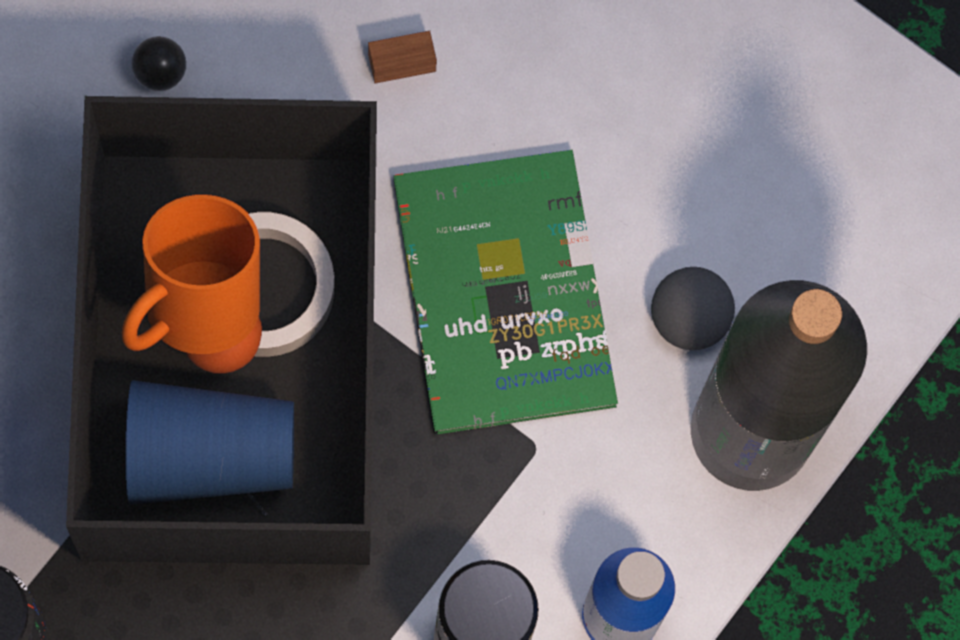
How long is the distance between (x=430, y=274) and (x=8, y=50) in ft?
1.154

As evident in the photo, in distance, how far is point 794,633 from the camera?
9.343 ft

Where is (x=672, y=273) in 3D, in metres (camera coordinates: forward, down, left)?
(2.110, -0.033, -0.136)

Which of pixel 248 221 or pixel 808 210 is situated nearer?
pixel 248 221

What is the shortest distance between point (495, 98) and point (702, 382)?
0.258 meters

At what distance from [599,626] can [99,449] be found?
1.230 ft

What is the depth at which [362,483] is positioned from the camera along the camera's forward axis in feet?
6.891

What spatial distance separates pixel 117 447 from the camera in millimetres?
2100

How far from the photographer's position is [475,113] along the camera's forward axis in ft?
7.153

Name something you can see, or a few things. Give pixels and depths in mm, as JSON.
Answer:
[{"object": "bottle", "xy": [628, 596], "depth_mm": 1942}]

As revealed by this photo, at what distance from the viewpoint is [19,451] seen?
210.0cm

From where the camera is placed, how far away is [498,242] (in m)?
2.141

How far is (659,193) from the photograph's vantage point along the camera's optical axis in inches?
85.42

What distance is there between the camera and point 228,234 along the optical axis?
2032 millimetres

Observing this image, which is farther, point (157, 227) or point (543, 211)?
point (543, 211)

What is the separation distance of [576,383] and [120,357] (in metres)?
0.323

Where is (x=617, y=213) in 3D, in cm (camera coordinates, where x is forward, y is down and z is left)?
(216.4, -7.7, -9.9)
